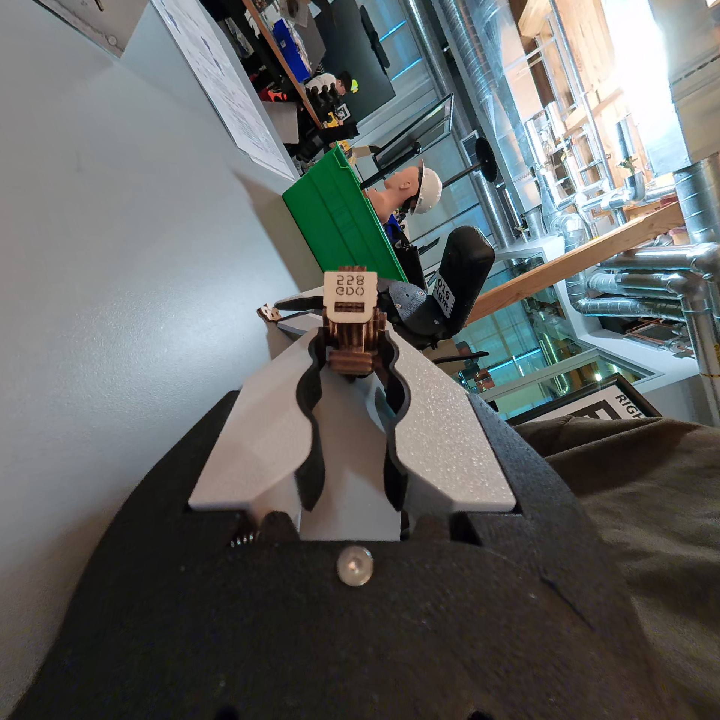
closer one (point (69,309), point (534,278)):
Point (69,309).
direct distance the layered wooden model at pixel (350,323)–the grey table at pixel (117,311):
0.10m.
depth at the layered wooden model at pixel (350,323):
0.11m.
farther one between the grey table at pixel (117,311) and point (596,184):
Point (596,184).
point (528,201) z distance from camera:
4.53m.
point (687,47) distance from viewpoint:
1.72m.
